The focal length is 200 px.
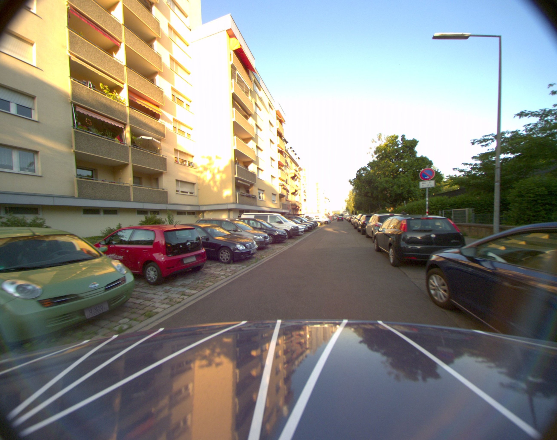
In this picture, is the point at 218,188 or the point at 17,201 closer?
the point at 17,201

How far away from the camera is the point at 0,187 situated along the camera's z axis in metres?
8.80

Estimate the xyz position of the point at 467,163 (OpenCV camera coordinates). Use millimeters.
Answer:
(14807, -4589, 15402)

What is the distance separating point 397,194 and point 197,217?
2439 cm

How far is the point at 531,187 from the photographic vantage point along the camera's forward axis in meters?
7.29

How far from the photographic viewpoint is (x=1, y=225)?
887 cm

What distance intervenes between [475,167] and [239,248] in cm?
1855

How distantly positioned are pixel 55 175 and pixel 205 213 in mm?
10533

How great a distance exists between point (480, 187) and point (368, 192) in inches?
721

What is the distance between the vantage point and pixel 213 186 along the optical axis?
19.3 metres

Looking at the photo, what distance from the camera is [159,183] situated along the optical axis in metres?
16.3

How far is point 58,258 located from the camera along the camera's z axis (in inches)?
138

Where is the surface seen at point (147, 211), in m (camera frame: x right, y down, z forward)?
(-10.22, -0.82, 15.16)

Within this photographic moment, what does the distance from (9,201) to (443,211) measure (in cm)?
2442

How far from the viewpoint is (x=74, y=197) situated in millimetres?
10882

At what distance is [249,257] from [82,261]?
444 centimetres

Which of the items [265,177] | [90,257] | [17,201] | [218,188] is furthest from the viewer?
[265,177]

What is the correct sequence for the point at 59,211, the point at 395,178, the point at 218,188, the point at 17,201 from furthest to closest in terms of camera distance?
the point at 395,178, the point at 218,188, the point at 59,211, the point at 17,201

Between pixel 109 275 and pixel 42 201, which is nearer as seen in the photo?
pixel 109 275

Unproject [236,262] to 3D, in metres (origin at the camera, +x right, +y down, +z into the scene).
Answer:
(-1.55, 1.48, 7.11)

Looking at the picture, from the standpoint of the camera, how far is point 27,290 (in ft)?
8.90

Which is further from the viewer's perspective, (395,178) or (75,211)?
(395,178)

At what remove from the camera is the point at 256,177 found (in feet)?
79.3
